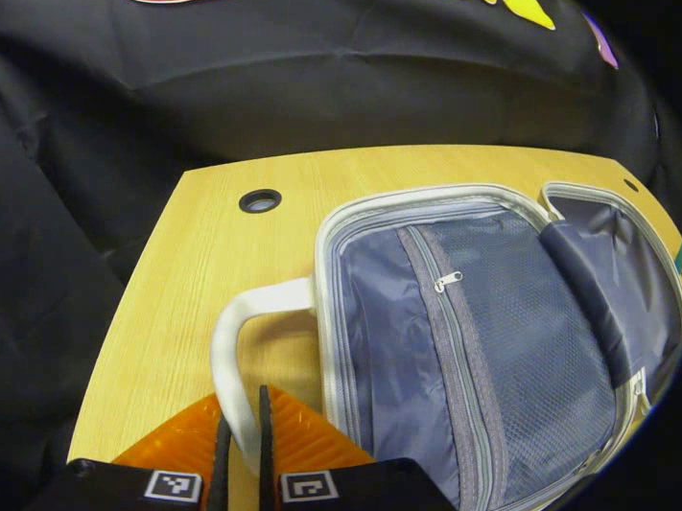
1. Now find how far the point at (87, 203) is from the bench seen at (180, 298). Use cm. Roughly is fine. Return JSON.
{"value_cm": 35}
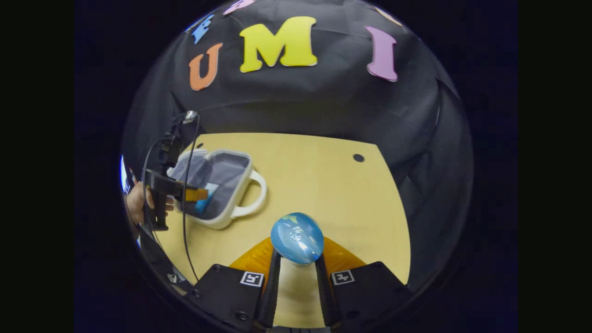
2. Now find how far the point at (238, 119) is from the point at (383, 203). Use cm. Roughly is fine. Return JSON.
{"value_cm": 80}
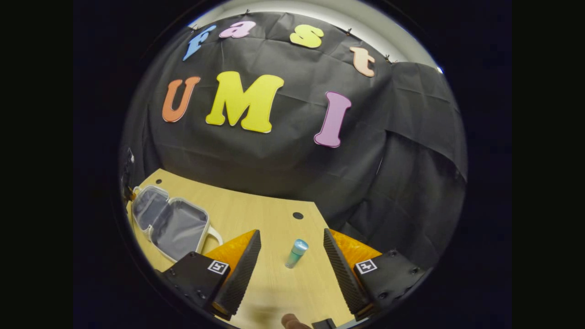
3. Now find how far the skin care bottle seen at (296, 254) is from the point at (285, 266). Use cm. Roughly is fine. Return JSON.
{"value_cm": 13}
